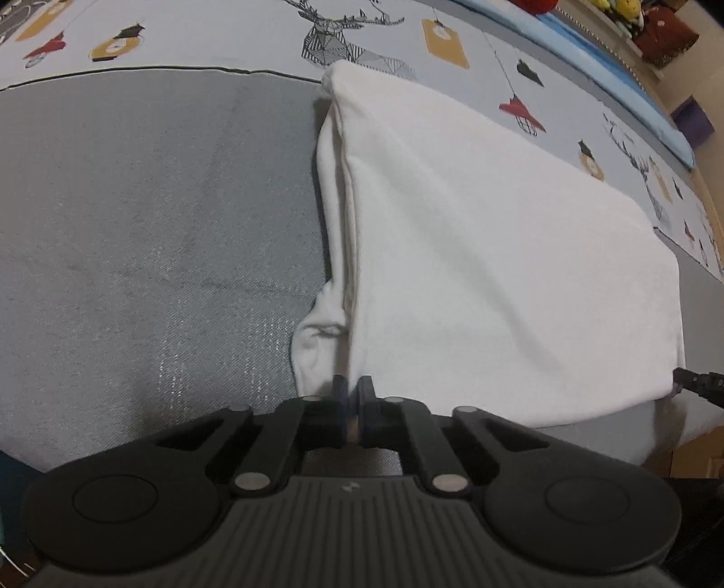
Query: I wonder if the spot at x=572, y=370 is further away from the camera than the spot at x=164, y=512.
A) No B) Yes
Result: B
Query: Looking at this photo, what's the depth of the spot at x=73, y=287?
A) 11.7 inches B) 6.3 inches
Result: B
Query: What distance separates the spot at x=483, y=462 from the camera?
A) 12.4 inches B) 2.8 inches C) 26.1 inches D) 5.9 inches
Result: B
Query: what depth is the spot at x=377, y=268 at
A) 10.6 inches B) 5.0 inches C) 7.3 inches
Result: C
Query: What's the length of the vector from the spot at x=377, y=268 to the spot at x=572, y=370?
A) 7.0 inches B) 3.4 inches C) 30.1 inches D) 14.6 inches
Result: A
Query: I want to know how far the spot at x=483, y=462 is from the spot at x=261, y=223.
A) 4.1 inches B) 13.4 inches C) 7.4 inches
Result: C
